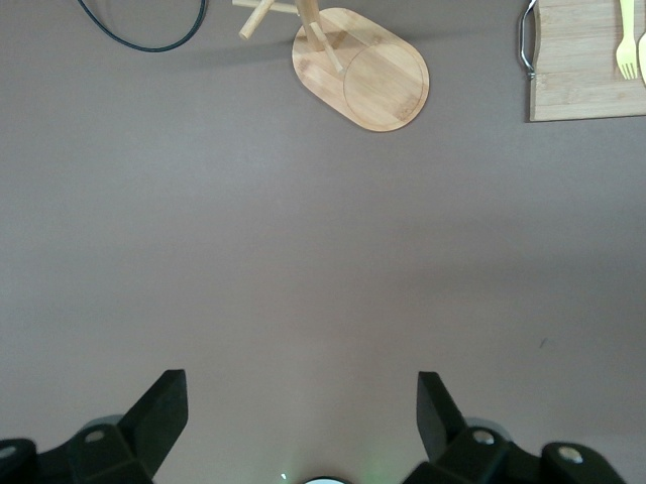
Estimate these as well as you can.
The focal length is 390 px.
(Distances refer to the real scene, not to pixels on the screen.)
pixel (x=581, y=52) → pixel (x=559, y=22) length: 5.4 centimetres
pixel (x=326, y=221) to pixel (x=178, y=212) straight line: 24.9 centimetres
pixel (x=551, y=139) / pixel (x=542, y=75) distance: 9.6 centimetres
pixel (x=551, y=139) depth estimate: 59.5 centimetres
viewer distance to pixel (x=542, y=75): 56.5 centimetres
